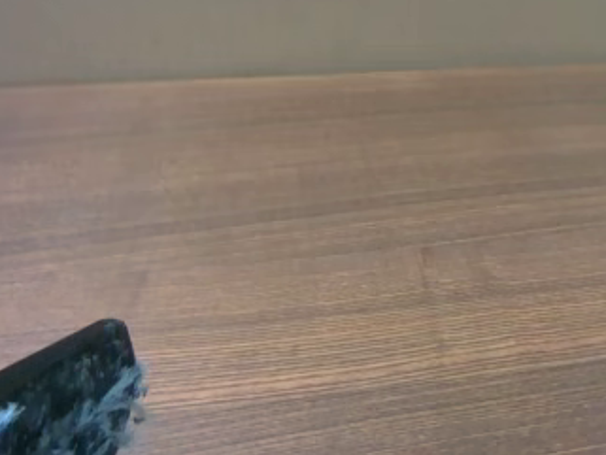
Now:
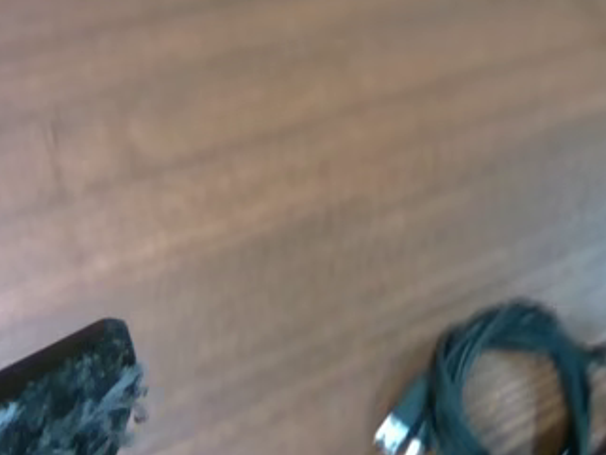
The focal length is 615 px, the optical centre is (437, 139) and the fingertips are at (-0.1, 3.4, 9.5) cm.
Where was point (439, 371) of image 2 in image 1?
out of view
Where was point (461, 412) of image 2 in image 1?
out of view
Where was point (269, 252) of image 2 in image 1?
out of view
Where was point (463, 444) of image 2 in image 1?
out of view
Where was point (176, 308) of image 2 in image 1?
[529, 406]
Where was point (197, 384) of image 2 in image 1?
out of view
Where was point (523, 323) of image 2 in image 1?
out of view
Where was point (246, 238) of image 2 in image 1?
[593, 359]
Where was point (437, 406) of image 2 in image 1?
out of view
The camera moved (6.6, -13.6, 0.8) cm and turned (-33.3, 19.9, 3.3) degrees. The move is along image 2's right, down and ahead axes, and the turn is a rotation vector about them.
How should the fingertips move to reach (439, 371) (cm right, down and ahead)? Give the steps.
Same point in image 1: out of view, so can't triangulate
Depth by eye ≈ 30.5 cm
Right of the camera = (x - centre x) · depth / focal length = (439 - 437) · 30.5 / 615 = 0.1 cm
Down from the camera = (y - centre y) · depth / focal length = (371 - 139) · 30.5 / 615 = 11.5 cm
Offset = (right, down, depth) - fingertips = (0.1, 11.5, 30.5) - (-0.1, 3.4, 9.5) = (0.2, 8.1, 21.0) cm
Would the fingertips close on that exact spot? no
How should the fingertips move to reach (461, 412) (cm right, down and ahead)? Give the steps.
Same point in image 1: out of view, so can't triangulate
Depth by eye ≈ 29.8 cm
Right of the camera = (x - centre x) · depth / focal length = (461 - 437) · 29.8 / 615 = 1.2 cm
Down from the camera = (y - centre y) · depth / focal length = (412 - 139) · 29.8 / 615 = 13.2 cm
Offset = (right, down, depth) - fingertips = (1.2, 13.2, 29.8) - (-0.1, 3.4, 9.5) = (1.3, 9.8, 20.3) cm
Would the fingertips close on that exact spot? no
